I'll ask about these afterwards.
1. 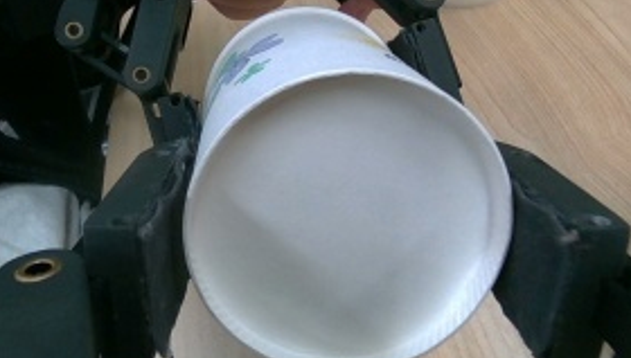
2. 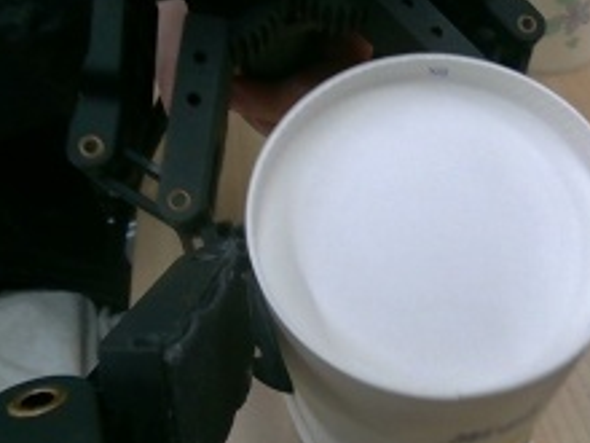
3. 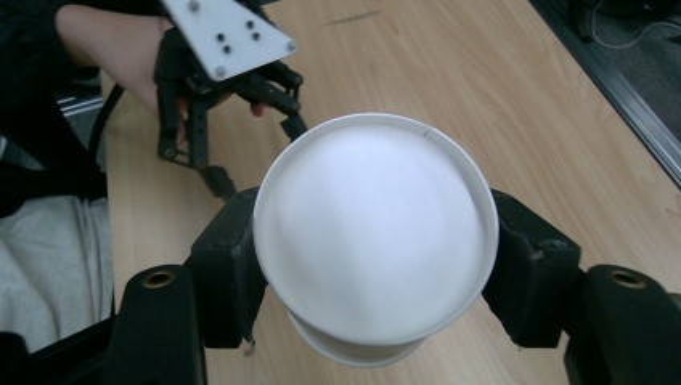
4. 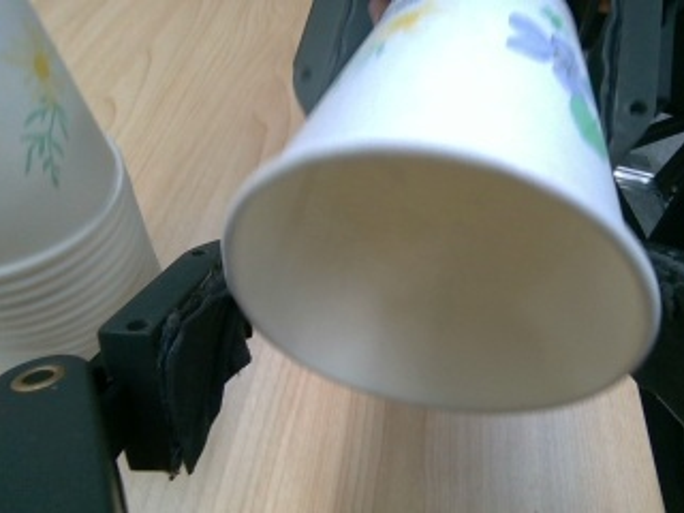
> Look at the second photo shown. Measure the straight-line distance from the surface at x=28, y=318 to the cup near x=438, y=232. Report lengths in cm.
Around 31.2 cm, point to point.
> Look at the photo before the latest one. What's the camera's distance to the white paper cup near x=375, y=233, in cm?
I'd estimate 7.9 cm.
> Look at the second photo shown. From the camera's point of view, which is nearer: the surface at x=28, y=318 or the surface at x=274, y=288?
The nearer one is the surface at x=274, y=288.
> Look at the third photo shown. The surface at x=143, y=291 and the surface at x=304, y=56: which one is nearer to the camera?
The surface at x=143, y=291, I think.
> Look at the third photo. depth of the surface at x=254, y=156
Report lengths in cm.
Around 41.0 cm.
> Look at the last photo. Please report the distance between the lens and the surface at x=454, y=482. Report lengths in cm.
20.4 cm from the camera.
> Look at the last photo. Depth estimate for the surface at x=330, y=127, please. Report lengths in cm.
About 6.1 cm.
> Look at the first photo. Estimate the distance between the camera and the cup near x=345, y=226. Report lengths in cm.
8.0 cm, roughly.
